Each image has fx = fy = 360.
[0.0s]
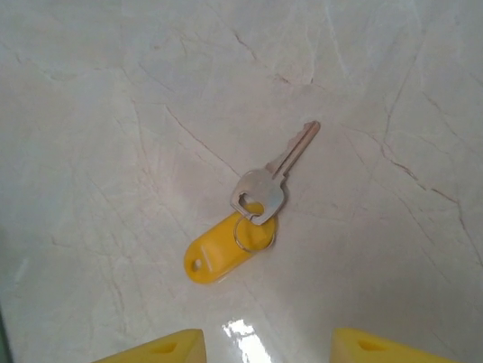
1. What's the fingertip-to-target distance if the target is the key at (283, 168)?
~8.5 centimetres
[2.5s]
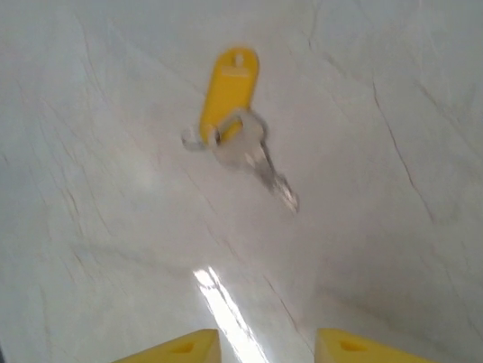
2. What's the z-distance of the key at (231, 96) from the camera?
~16.4 centimetres
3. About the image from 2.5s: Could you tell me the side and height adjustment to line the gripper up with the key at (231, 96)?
left by 1.6 centimetres; up by 4.9 centimetres
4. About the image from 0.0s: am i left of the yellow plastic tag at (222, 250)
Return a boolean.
false
